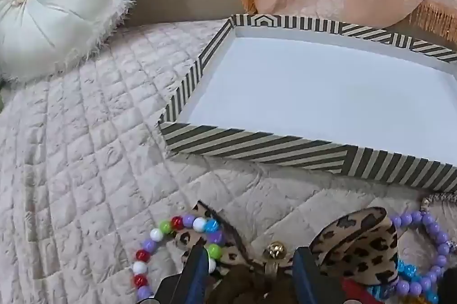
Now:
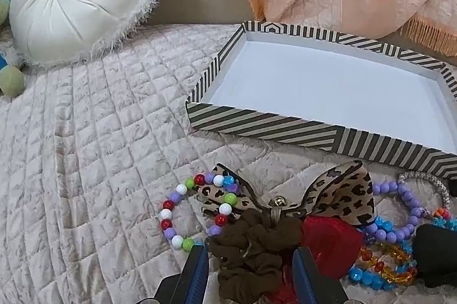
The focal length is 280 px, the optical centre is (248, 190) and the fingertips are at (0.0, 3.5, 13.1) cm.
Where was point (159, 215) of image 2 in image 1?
[133, 267]
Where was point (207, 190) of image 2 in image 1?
[186, 237]
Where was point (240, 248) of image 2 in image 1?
out of view
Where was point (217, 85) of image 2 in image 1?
[199, 94]
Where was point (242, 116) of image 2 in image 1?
[229, 136]
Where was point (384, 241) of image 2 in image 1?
[406, 294]
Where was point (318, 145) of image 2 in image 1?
[325, 168]
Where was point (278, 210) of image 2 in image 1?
[274, 265]
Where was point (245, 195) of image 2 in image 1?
[233, 244]
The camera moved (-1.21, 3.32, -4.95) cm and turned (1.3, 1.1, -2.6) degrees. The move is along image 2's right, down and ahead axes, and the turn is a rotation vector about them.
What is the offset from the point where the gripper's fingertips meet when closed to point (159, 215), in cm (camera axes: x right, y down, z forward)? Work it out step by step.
Match in image 1: (133, 267)
Lens distortion: too large to triangulate
Depth by eye ≈ 22.8 cm
Right of the camera ≈ -7.5 cm
Down from the camera ≈ 2.2 cm
From the fingertips = (right, down, depth) - fingertips = (-7.5, 2.2, 22.8) - (0.0, 3.5, 13.1) = (-7.5, -1.3, 9.7) cm
Between the fingers? no
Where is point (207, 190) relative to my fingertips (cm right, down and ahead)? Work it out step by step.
Match in image 1: (186, 237)
Lens distortion: small
Corrected for the turn = (186, 237) rotated by (-1.3, -1.1, 2.6) degrees = (178, 241)
Parallax in y = 241 - 190 = 51 px
Pixels from centre = 241 - 190 = 51 px
Depth = (focal length × move down - pixels from centre × move ahead) / parallax = (280 × 3.32 - 51 × (-4.95)) / 51 = (929.6 - (-252.45)) / 51 = 1182.05 / 51 = 23.2 cm
Right of the camera = (x - centre x) × depth / focal length = (207 - 248) × 23.2 / 280 = -3.4 cm
Down from the camera = (y - centre y) × depth / focal length = (190 - 190) × 23.2 / 280 = 0.0 cm
From the fingertips = (right, down, depth) - fingertips = (-3.4, 0.0, 23.2) - (0.0, 3.5, 13.1) = (-3.4, -3.5, 10.1) cm
Between the fingers? no
